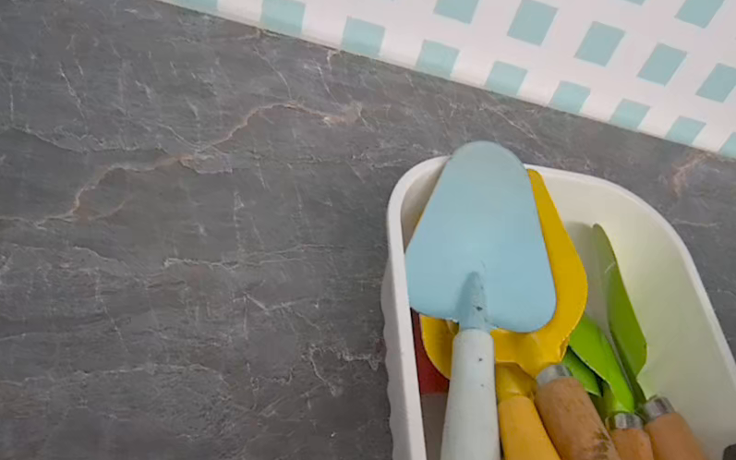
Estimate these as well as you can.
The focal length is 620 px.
Comparing the surface at (30, 271) with the surface at (338, 120), the nearer to the camera is the surface at (30, 271).
Between the surface at (619, 136) and the surface at (593, 441), the one lying at greater depth is the surface at (619, 136).
From the viewpoint of this photo, the surface at (330, 269) is 33.4 cm away.
